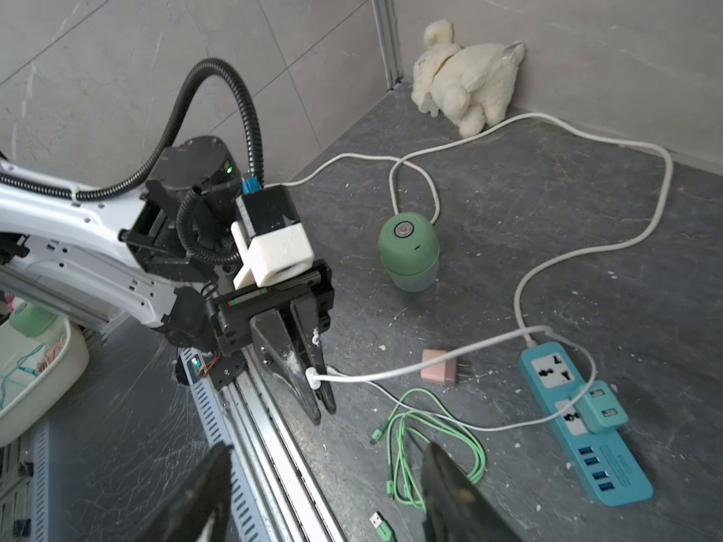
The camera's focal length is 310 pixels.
With the camera's rightward direction counted as positive, is the sideways correction the gripper needs to line up with the teal power strip negative or positive?
positive
From the camera's view, does putting your hand on the right side of the mint green grinder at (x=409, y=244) and pushing move the mint green grinder toward the teal power strip?
no
Counting pixel rows from the top of the image, which of the mint green grinder or the teal power strip has the lower row index?
the mint green grinder
